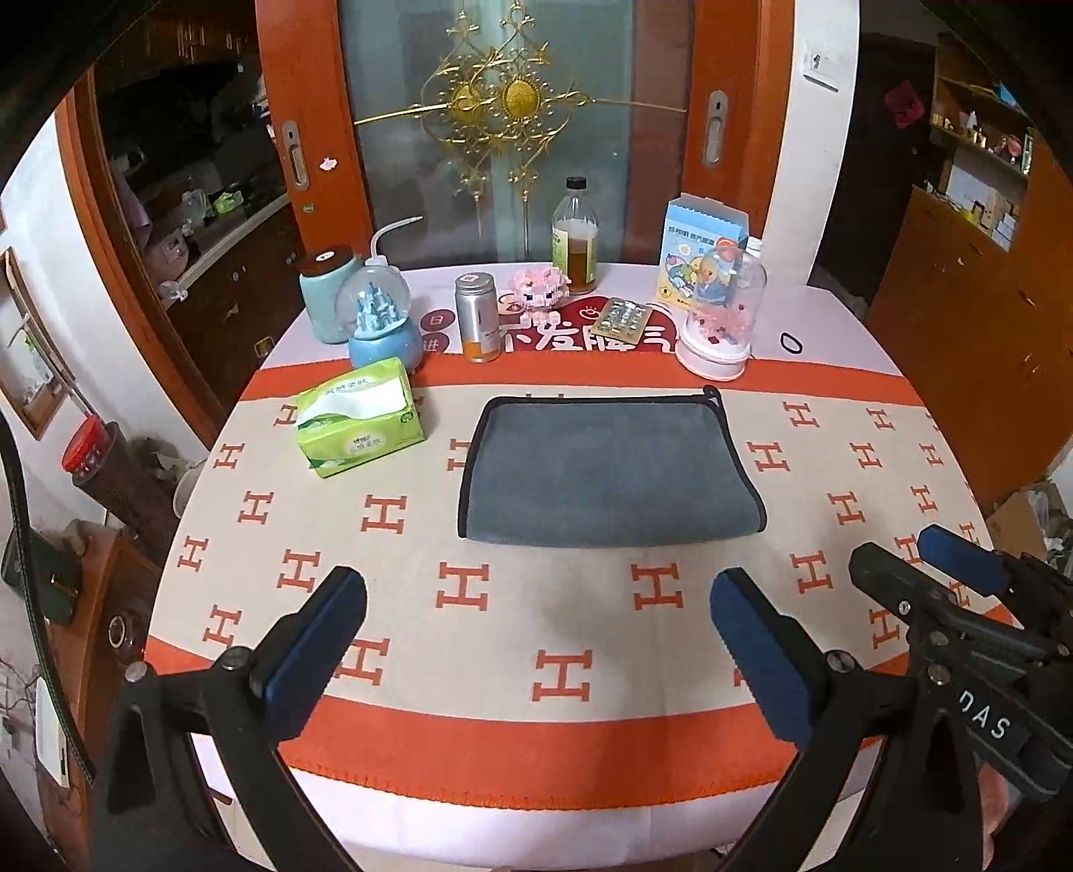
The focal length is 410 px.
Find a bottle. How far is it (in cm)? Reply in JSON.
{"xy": [575, 225], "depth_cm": 56.1}
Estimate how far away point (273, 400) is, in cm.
51.4
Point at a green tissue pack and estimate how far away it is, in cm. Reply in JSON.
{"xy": [359, 416], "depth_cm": 39.7}
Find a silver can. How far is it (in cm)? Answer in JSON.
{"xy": [475, 289], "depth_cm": 46.7}
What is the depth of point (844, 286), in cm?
225.9
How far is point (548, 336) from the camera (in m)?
0.577
